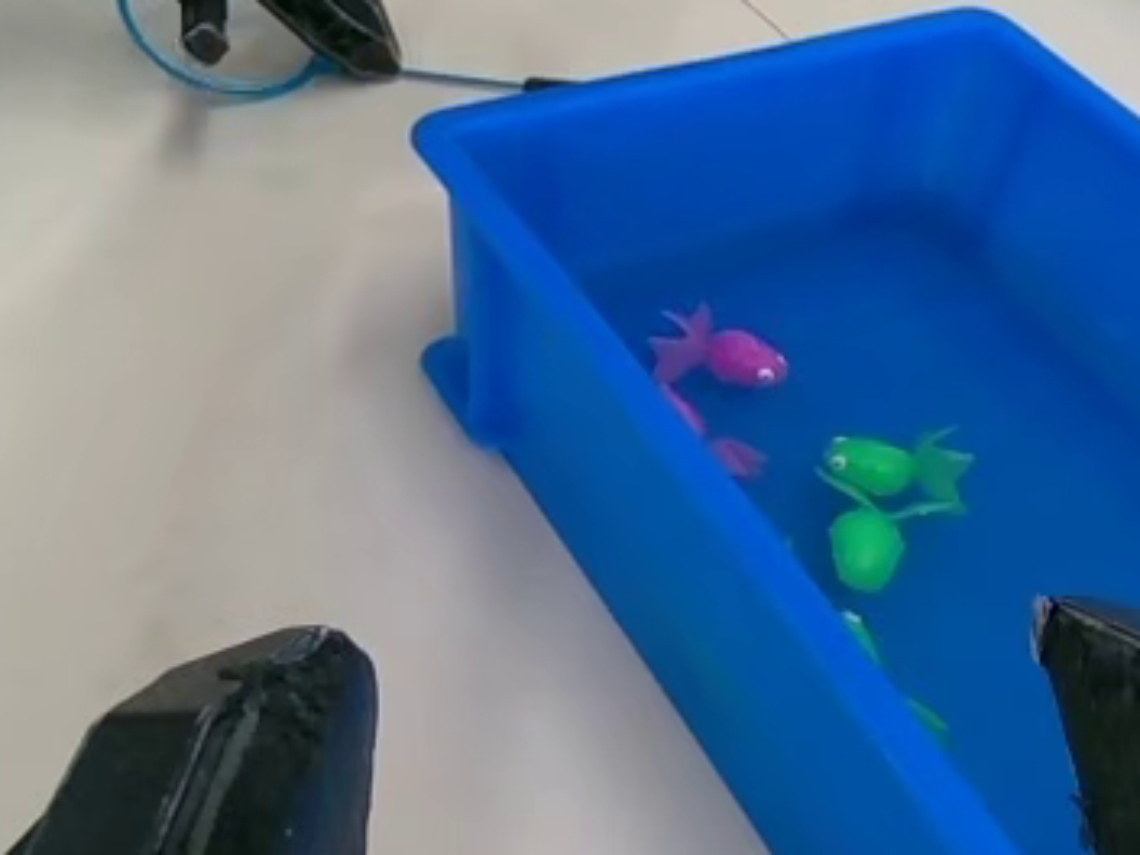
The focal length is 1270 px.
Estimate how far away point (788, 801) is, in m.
0.271
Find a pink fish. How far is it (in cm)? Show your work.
Position in the image: (743, 361)
Edge pixels: (652, 343), (772, 348)
Size in the image = √((772 − 652)² + (348 − 343)²) = 120 px
Physical size ≈ 3.4 cm
Distance = focal length × physical size ÷ size in the image = 1270 × 3.4 ÷ 120 = 36.0 cm
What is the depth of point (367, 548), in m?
0.342
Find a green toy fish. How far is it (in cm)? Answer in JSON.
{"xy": [872, 467], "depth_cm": 33.8}
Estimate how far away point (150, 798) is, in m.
0.066
